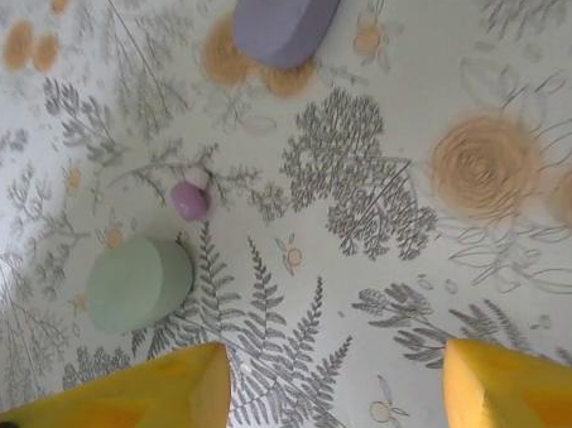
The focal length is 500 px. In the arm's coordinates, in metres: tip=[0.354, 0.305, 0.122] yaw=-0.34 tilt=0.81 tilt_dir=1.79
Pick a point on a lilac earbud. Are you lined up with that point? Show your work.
Lilac earbud: pixel (188, 196)
Spot straight below the gripper: (473, 325)
Offset right in the picture ≈ -0.133 m
Offset up in the picture ≈ 0.061 m
Picture right, in the arm's axes = (cos(yaw), sin(yaw)) = (cos(-0.34), sin(-0.34)) = (0.943, -0.333)
Picture up, in the arm's axes = (-sin(yaw), cos(yaw)) = (0.333, 0.943)
Move = offset right * picture right + offset up * picture up = -0.133 * (0.943, -0.333) + 0.061 * (0.333, 0.943) = (-0.105, 0.102) m
Target = tip + move = (0.354, 0.305) + (-0.105, 0.102) = (0.249, 0.407) m
Distance to move = sqrt((-0.105)^2 + 0.102^2) = 0.146 m
Lined up (within 0.02 m)? 0.146 >= 0.02, so no
